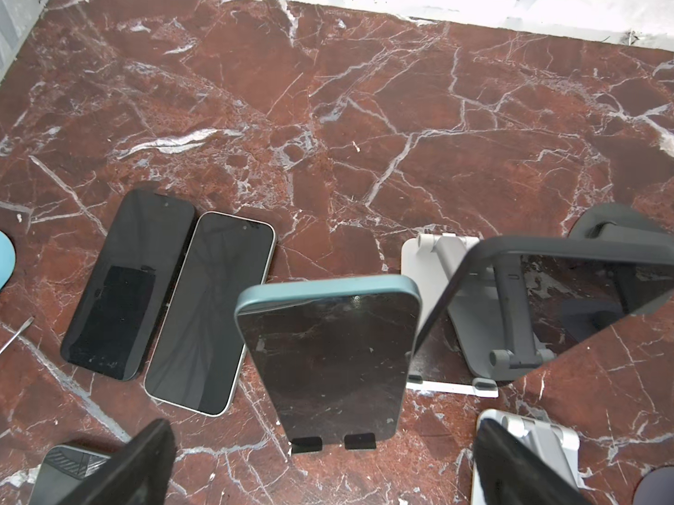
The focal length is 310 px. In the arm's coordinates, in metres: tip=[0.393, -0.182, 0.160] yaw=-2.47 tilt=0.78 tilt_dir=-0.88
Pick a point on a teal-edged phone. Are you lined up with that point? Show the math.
Teal-edged phone: pixel (328, 364)
Spot straight below the gripper: (326, 407)
Error right in the picture ≈ 0.001 m
Error up in the picture ≈ 0.021 m
Picture right, in the arm's axes = (cos(yaw), sin(yaw)) = (cos(-2.47), sin(-2.47)) = (-0.783, -0.622)
Picture up, in the arm's axes = (-sin(yaw), cos(yaw)) = (0.622, -0.783)
Move = error right · picture right + error up · picture up = 0.001 · (-0.783, -0.622) + 0.021 · (0.622, -0.783) = (0.012, -0.017) m
Target = tip + move = (0.393, -0.182) + (0.012, -0.017) = (0.405, -0.199) m
Distance to move = √(0.012² + (-0.017)²) = 0.021 m
Lined up (within 0.02 m)? 0.021 ≥ 0.02, so no
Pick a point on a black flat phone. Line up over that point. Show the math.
Black flat phone: pixel (131, 282)
Spot straight below the gripper: (326, 407)
Error right in the picture ≈ -0.164 m
Error up in the picture ≈ 0.084 m
Picture right, in the arm's axes = (cos(yaw), sin(yaw)) = (cos(-2.47), sin(-2.47)) = (-0.783, -0.622)
Picture up, in the arm's axes = (-sin(yaw), cos(yaw)) = (0.622, -0.783)
Move = error right · picture right + error up · picture up = -0.164 · (-0.783, -0.622) + 0.084 · (0.622, -0.783) = (0.181, 0.036) m
Target = tip + move = (0.393, -0.182) + (0.181, 0.036) = (0.574, -0.146) m
Distance to move = √(0.181² + 0.036²) = 0.185 m
Lined up to begin with (within 0.02 m)? 0.185 ≥ 0.02, so no
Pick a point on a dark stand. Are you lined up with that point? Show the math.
Dark stand: pixel (307, 444)
Spot straight below the gripper: (326, 407)
Error right in the picture ≈ -0.014 m
Error up in the picture ≈ -0.026 m
Picture right, in the arm's axes = (cos(yaw), sin(yaw)) = (cos(-2.47), sin(-2.47)) = (-0.783, -0.622)
Picture up, in the arm's axes = (-sin(yaw), cos(yaw)) = (0.622, -0.783)
Move = error right · picture right + error up · picture up = -0.014 · (-0.783, -0.622) + (-0.026) · (0.622, -0.783) = (-0.005, 0.029) m
Target = tip + move = (0.393, -0.182) + (-0.005, 0.029) = (0.388, -0.153) m
Distance to move = √((-0.005)² + 0.029²) = 0.029 m
Lined up (within 0.02 m)? 0.029 ≥ 0.02, so no
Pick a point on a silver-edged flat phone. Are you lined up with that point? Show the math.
Silver-edged flat phone: pixel (212, 311)
Spot straight below the gripper: (326, 407)
Error right in the picture ≈ -0.092 m
Error up in the picture ≈ 0.061 m
Picture right, in the arm's axes = (cos(yaw), sin(yaw)) = (cos(-2.47), sin(-2.47)) = (-0.783, -0.622)
Picture up, in the arm's axes = (-sin(yaw), cos(yaw)) = (0.622, -0.783)
Move = error right · picture right + error up · picture up = -0.092 · (-0.783, -0.622) + 0.061 · (0.622, -0.783) = (0.110, 0.009) m
Target = tip + move = (0.393, -0.182) + (0.110, 0.009) = (0.503, -0.173) m
Distance to move = √(0.110² + 0.009²) = 0.110 m
Lined up (within 0.02 m)? 0.110 ≥ 0.02, so no
